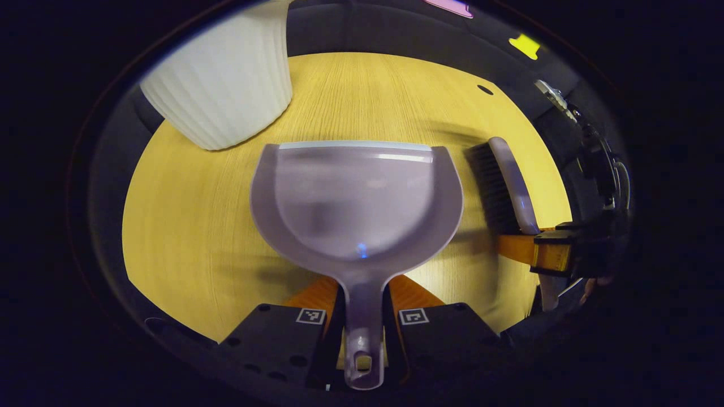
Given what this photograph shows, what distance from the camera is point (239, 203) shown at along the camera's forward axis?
7.02 inches

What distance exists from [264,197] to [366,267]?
0.362 feet

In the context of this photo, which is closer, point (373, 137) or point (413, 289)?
point (413, 289)

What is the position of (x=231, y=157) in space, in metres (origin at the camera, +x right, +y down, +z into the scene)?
(-0.182, -0.079, 0.196)

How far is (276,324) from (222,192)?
20.2 cm

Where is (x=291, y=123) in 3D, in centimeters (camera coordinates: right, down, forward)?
(-9.8, -13.3, 21.6)

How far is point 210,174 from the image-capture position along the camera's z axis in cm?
18.8

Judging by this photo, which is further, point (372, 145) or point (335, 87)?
point (335, 87)

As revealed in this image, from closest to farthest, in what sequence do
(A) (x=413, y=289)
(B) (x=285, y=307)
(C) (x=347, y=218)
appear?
1. (B) (x=285, y=307)
2. (A) (x=413, y=289)
3. (C) (x=347, y=218)

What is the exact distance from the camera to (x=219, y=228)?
16.7 centimetres

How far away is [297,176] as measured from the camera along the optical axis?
165 mm

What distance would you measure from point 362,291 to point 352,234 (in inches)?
2.39

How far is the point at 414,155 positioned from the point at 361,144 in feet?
0.179

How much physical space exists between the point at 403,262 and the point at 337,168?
11.2 cm

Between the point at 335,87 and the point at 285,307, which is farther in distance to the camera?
the point at 335,87

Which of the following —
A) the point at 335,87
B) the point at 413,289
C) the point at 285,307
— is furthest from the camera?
the point at 335,87

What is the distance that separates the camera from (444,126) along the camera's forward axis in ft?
0.757

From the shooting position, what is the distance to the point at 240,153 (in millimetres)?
198

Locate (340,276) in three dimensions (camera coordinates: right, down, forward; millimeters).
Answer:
(-15, 55, 117)

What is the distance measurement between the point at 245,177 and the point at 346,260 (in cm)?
16.6

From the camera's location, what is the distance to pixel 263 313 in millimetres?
67

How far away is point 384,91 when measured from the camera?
25.4 cm

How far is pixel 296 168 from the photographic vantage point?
0.546ft
